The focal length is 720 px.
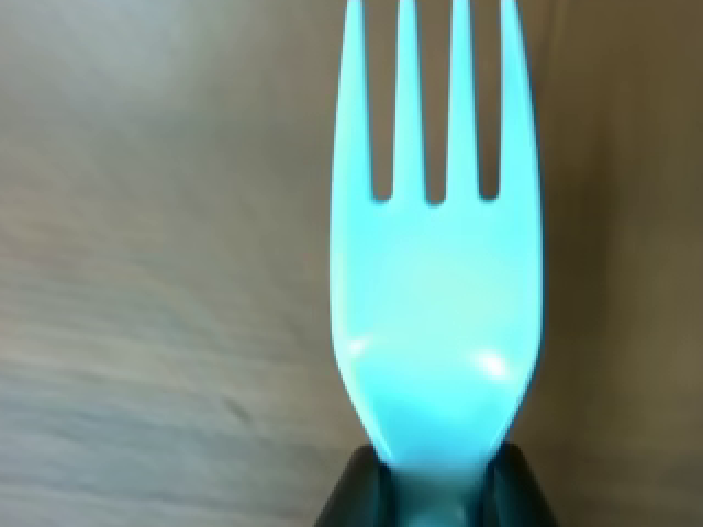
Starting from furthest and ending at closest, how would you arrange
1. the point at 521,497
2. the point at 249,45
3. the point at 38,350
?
the point at 38,350
the point at 249,45
the point at 521,497

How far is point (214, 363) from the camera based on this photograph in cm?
13.6

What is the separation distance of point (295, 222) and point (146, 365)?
40mm

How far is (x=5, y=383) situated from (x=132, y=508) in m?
0.034

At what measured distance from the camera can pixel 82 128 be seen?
127 millimetres

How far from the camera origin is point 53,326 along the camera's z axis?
0.138m

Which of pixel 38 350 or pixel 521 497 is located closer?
pixel 521 497

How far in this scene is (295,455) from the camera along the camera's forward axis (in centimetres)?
13.9

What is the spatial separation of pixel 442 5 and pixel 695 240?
58 mm

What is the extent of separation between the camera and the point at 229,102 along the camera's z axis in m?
0.121

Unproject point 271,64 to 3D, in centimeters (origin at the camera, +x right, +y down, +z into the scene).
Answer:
(-1.3, -3.3, 11.8)

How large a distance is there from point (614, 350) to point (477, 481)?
0.050 meters

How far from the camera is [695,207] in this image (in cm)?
11.4

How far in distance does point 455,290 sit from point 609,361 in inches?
1.94

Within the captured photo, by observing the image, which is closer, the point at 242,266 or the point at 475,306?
the point at 475,306

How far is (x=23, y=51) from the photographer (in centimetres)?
12.4

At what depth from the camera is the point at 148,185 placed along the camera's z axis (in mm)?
128

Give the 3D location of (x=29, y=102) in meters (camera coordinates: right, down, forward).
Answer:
(-0.054, -0.027, 0.127)

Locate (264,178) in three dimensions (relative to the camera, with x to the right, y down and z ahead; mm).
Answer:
(-14, -15, 124)

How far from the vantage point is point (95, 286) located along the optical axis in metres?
0.135

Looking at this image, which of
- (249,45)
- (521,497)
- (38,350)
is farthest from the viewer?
(38,350)

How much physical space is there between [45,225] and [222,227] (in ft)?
0.104

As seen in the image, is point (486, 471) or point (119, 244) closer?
point (486, 471)
